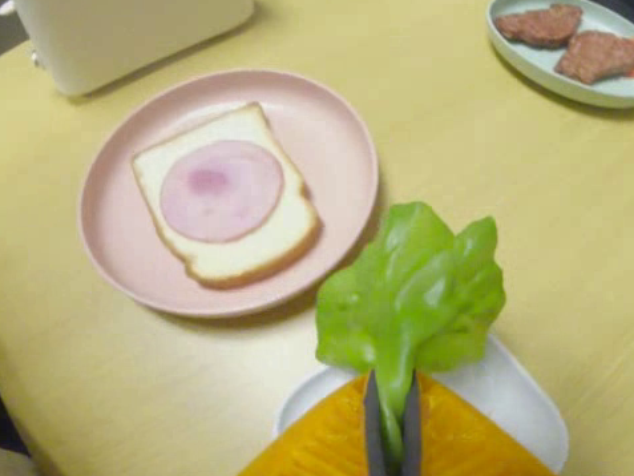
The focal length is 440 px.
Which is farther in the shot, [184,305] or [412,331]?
[184,305]

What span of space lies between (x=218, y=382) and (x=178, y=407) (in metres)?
0.032

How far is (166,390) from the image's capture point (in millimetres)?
234

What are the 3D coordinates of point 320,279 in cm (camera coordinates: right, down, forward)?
(0.2, 2.8, 25.4)

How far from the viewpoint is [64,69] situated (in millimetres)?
317

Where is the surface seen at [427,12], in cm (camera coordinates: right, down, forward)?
(10.9, -27.9, 40.0)

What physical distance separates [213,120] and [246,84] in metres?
0.046

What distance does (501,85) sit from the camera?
33.3 centimetres

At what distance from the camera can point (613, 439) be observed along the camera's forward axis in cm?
18.9

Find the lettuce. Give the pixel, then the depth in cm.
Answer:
[412,291], 14.6 cm

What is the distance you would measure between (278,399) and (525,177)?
238 mm

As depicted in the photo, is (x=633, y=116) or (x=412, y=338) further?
(x=633, y=116)

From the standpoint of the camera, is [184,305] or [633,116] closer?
[184,305]

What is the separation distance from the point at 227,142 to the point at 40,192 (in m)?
0.185

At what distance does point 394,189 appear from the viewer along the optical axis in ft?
0.959

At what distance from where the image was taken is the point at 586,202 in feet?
0.878

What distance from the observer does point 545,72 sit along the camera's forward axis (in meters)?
0.296

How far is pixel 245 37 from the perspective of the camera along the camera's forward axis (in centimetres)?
39.7
